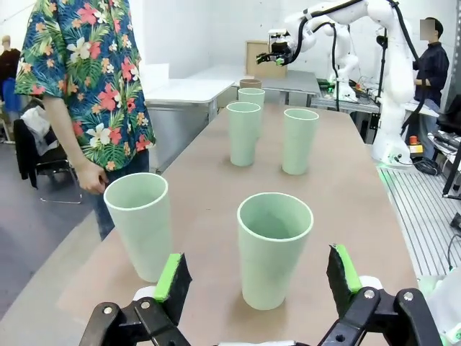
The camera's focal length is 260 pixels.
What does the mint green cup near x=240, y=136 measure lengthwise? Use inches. 7 inches
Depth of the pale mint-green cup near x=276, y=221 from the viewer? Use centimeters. 33 centimeters
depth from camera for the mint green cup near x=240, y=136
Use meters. 0.66 meters
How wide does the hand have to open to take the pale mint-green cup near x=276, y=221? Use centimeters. 7 centimeters
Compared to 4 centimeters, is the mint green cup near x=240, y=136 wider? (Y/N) Y
